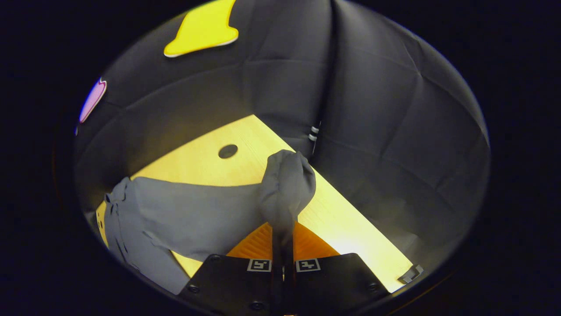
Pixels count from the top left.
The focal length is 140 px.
Distance of the table at pixel (x=350, y=219) from the lens (centimetres)? Reply in plain English.

About 20.9 centimeters from the camera.

Let me check the distance from the spot at pixel (x=360, y=229) to the table at pixel (x=350, y=219). Give it in centimetres. Reply in plain English.

3.0 centimeters or so.

How far off is the spot at pixel (x=256, y=245) from whoever took this picture (centimetres)? Reply in plain English.

It's about 9.2 centimeters away.

The spot at pixel (x=320, y=139) is how far from the camera (centimetres)? Reply in plain English.

Roughly 53.9 centimeters from the viewpoint.

Is the separation between the spot at pixel (x=392, y=138) and the camera under 16 centimeters? True or false?

False.

